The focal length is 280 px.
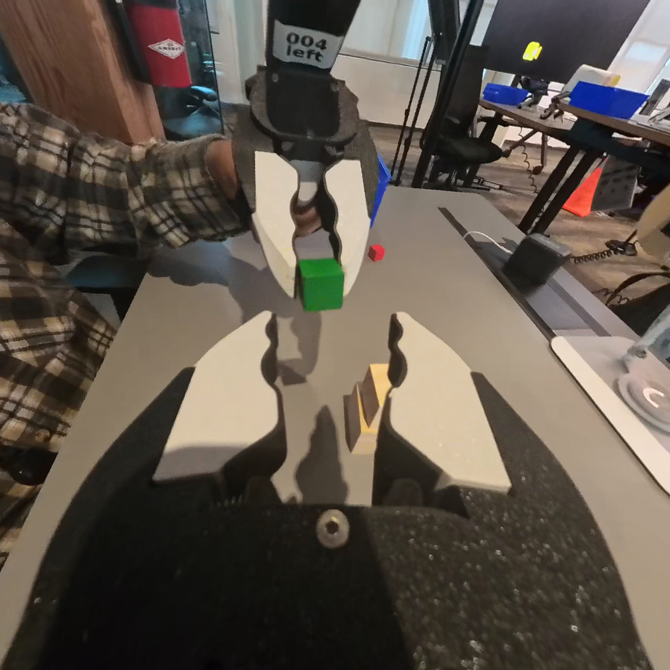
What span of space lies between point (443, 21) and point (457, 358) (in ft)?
7.063

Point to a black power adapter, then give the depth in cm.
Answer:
[534,259], 51.1 cm

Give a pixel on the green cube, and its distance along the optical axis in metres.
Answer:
(320,290), 0.170 metres

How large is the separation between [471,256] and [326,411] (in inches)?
17.77

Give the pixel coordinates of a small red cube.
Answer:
(376, 252)

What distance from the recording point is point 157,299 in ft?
1.215

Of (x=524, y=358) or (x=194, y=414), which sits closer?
(x=194, y=414)

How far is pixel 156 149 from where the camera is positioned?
0.295 m

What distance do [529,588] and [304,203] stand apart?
0.770 ft

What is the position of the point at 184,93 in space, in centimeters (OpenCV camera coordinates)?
(-116.7, -187.7, 218.3)

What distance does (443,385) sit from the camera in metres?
0.086

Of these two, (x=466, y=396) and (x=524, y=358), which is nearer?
(x=466, y=396)

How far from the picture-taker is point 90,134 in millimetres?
325

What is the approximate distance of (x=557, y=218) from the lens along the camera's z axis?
284.4cm

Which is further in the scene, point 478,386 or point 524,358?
point 524,358

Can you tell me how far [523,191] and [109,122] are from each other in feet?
13.064

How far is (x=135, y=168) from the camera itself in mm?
301

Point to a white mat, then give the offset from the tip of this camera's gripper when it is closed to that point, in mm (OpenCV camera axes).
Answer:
[610,403], offset (341, 94, 204)

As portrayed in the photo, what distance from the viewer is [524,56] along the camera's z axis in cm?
310.0

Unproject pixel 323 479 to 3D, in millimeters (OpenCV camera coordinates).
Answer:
(-10, 130, 251)

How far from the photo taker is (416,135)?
4.381 metres
